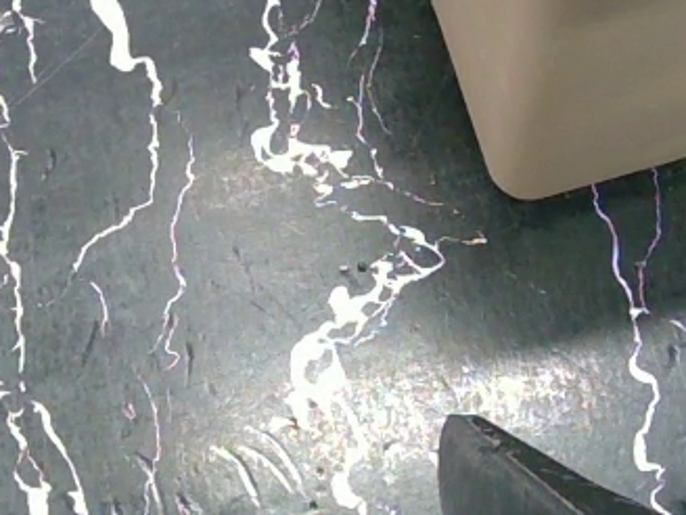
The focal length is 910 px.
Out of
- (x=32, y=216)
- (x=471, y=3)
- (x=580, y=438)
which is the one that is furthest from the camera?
(x=32, y=216)

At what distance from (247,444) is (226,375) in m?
0.021

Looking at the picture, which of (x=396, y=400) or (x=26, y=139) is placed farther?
(x=26, y=139)

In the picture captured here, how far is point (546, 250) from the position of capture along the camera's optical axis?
0.267 metres

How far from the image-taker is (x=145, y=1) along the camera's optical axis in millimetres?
304

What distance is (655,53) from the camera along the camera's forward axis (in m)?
0.188

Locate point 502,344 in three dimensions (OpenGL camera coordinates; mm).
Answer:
(44, -25, -261)

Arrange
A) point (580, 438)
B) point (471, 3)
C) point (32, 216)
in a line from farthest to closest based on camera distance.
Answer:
point (32, 216) → point (580, 438) → point (471, 3)

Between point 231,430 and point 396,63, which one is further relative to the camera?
point 396,63

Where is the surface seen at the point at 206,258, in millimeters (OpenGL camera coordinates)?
(-43, 0, -276)

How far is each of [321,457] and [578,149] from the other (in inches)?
4.19

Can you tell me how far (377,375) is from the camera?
26.1cm

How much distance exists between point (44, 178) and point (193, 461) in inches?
4.14

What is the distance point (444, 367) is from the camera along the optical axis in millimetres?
261

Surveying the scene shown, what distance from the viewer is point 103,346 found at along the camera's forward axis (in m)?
0.271

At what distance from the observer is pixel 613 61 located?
0.187m

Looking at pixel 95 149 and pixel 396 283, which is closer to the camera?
pixel 396 283

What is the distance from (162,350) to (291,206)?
0.059 m

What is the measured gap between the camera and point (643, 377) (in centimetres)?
25.5

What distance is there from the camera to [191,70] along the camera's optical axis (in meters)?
0.295

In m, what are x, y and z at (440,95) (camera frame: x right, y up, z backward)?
(0.028, 0.048, -0.284)

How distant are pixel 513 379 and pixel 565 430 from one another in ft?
0.063

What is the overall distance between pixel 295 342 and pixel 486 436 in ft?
0.461
